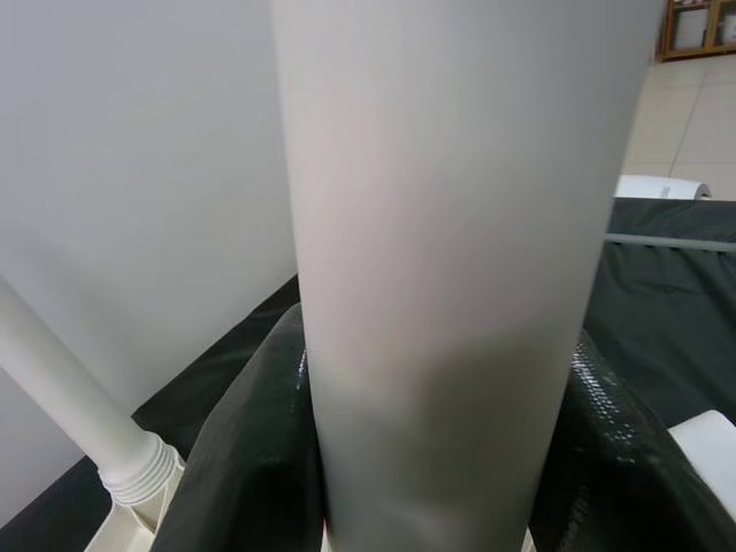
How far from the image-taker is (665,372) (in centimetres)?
39.3

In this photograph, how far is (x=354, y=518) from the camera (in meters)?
0.06

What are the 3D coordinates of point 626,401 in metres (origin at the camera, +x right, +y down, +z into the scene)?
(0.034, 0.017, 0.062)

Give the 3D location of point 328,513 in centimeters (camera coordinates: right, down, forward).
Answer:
(-0.6, 3.5, 6.7)

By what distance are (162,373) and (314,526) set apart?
56.3 centimetres

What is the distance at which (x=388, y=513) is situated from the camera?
61 millimetres

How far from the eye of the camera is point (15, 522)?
1.467 feet

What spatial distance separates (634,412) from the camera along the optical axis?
0.06 metres

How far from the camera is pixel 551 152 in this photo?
50mm

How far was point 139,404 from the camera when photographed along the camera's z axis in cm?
53.8

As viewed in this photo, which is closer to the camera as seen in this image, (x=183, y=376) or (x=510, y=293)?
(x=510, y=293)

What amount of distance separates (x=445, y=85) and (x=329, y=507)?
57 millimetres

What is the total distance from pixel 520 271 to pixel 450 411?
1.8cm

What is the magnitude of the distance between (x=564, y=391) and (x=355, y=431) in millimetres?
27

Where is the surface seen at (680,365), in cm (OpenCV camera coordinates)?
(26.2, 7.7, 39.3)

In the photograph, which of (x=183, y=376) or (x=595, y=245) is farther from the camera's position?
(x=183, y=376)

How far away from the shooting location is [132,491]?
0.33 metres

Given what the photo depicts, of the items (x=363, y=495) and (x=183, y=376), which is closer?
(x=363, y=495)

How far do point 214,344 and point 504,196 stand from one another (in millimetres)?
618

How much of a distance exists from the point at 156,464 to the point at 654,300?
467 mm

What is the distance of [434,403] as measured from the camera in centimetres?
5.3
